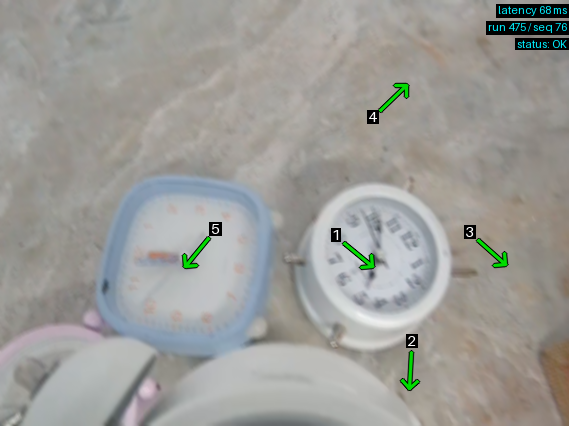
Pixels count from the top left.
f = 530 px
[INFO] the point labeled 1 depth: 296 millimeters
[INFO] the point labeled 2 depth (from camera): 310 millimeters
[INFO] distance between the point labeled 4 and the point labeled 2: 201 millimeters
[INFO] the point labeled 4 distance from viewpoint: 387 millimeters
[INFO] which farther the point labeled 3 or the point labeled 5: The point labeled 3
